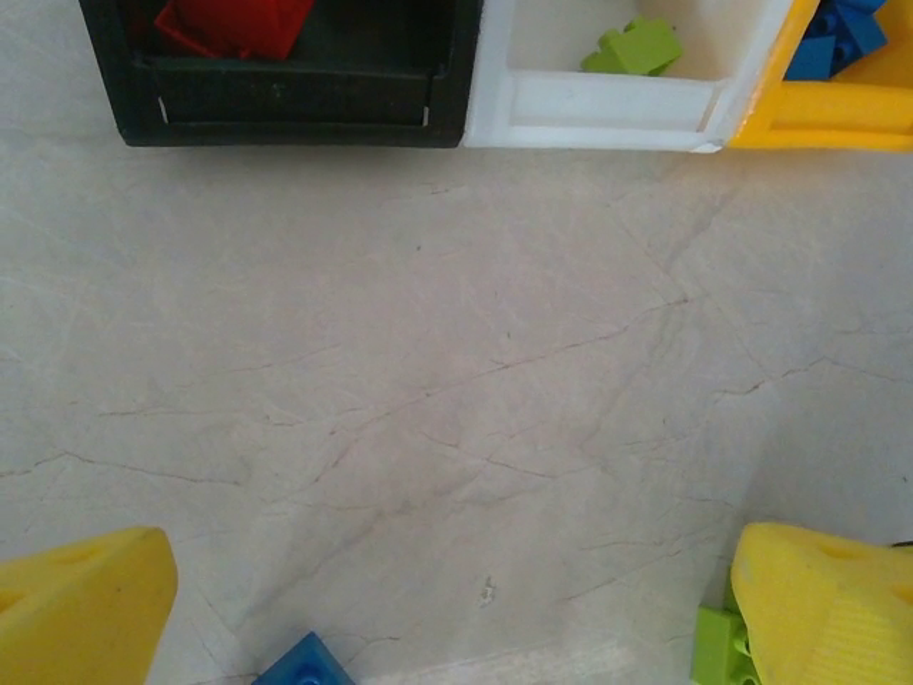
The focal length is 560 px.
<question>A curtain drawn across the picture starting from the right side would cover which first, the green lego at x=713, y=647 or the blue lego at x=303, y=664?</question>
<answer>the green lego</answer>
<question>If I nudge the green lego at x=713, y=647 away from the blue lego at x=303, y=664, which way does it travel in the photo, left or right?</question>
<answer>right</answer>
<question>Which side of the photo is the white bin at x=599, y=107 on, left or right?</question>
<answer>right</answer>
